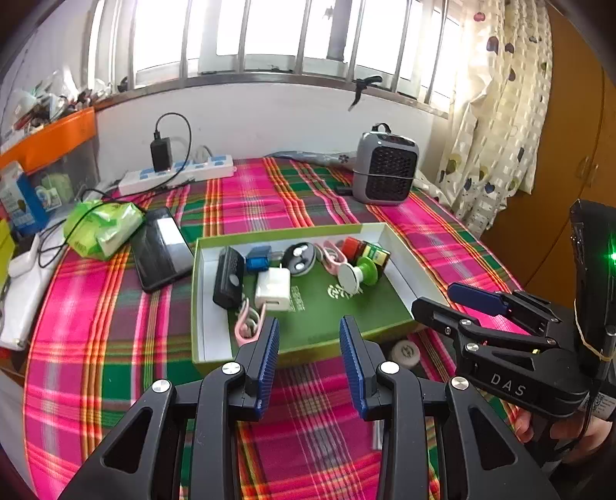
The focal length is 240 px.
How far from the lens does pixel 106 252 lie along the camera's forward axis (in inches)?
8.76

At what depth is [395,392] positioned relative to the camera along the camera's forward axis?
0.064 metres

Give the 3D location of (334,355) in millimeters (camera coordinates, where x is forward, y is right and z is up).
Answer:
(189, 23, -79)

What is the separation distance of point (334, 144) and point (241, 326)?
54.5 cm

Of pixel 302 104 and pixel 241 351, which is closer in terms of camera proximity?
pixel 241 351

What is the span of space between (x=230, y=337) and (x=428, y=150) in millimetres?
778

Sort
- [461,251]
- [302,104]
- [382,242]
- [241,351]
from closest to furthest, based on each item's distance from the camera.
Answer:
[241,351], [382,242], [461,251], [302,104]

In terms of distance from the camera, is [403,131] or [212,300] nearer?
[212,300]

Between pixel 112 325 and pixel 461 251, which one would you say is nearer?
pixel 112 325

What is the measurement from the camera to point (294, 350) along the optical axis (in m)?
0.160

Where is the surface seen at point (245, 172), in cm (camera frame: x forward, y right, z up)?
(46.0, -12.9, 18.6)

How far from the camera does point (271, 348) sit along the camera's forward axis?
0.095 m

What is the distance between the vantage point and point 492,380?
0.243 feet

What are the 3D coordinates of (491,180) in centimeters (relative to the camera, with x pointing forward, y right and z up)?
(65.1, 68.9, 30.1)

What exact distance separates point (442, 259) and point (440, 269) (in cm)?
2.7

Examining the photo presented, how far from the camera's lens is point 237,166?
1.586 feet

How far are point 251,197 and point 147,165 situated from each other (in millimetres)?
346

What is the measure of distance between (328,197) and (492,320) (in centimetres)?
31.8

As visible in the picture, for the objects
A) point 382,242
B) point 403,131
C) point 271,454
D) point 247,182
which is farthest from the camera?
point 403,131

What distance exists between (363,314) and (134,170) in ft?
2.017

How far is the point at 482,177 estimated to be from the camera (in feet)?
2.047

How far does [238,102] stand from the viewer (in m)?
0.439

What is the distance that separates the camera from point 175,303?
213mm
